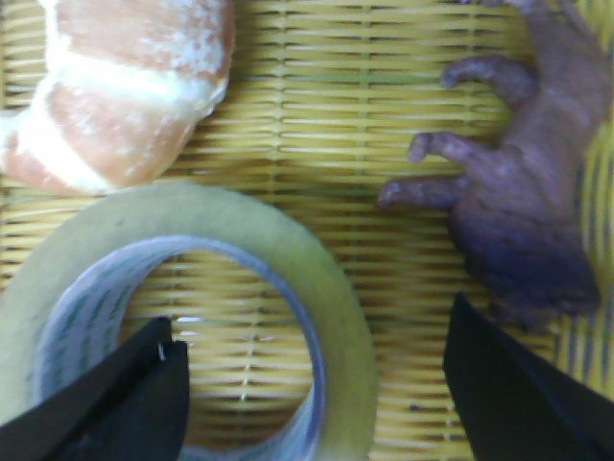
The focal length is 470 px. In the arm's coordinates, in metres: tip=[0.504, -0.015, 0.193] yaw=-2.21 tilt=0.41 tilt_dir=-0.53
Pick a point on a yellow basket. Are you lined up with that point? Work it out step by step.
Yellow basket: at (333, 84)
Going straight down, the gripper lands at: (317, 338)
Error right in the image ≈ 0.006 m
Error up in the image ≈ 0.087 m
Image right, in the arm's axes = (cos(yaw), sin(yaw)) = (cos(-2.21), sin(-2.21)) = (-0.597, -0.803)
Image up, in the arm's axes = (-sin(yaw), cos(yaw)) = (0.803, -0.597)
Move = error right · image right + error up · image up = 0.006 · (-0.597, -0.803) + 0.087 · (0.803, -0.597) = (0.066, -0.057) m
Target = tip + move = (0.504, -0.015) + (0.066, -0.057) = (0.570, -0.072) m
Length of the move = √(0.066² + (-0.057)²) = 0.087 m
Lined up (within 0.02 m)? 0.087 ≥ 0.02, so no
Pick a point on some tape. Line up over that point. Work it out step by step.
Tape: at (64, 302)
Going straight down, the gripper lands at: (317, 338)
Error right in the image ≈ -0.071 m
Error up in the image ≈ 0.011 m
Image right, in the arm's axes = (cos(yaw), sin(yaw)) = (cos(-2.21), sin(-2.21)) = (-0.597, -0.803)
Image up, in the arm's axes = (-sin(yaw), cos(yaw)) = (0.803, -0.597)
Move = error right · image right + error up · image up = -0.071 · (-0.597, -0.803) + 0.011 · (0.803, -0.597) = (0.051, 0.050) m
Target = tip + move = (0.504, -0.015) + (0.051, 0.050) = (0.555, 0.035) m
Length of the move = √(0.051² + 0.050²) = 0.071 m
Lined up to begin with (within 0.02 m)? 0.071 ≥ 0.02, so no
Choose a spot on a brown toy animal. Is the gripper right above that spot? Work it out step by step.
Brown toy animal: at (512, 202)
Going straight down, the gripper lands at: (317, 338)
Error right in the image ≈ 0.061 m
Error up in the image ≈ 0.038 m
Image right, in the arm's axes = (cos(yaw), sin(yaw)) = (cos(-2.21), sin(-2.21)) = (-0.597, -0.803)
Image up, in the arm's axes = (-sin(yaw), cos(yaw)) = (0.803, -0.597)
Move = error right · image right + error up · image up = 0.061 · (-0.597, -0.803) + 0.038 · (0.803, -0.597) = (-0.006, -0.072) m
Target = tip + move = (0.504, -0.015) + (-0.006, -0.072) = (0.498, -0.087) m
Length of the move = √((-0.006)² + (-0.072)²) = 0.072 m
Lined up (within 0.02 m)? 0.072 ≥ 0.02, so no
